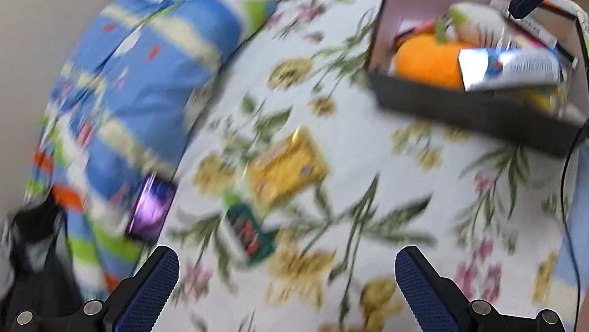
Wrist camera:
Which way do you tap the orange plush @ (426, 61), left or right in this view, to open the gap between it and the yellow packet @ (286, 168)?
right
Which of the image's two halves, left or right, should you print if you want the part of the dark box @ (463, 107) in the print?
right
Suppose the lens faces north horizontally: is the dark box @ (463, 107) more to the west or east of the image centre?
east
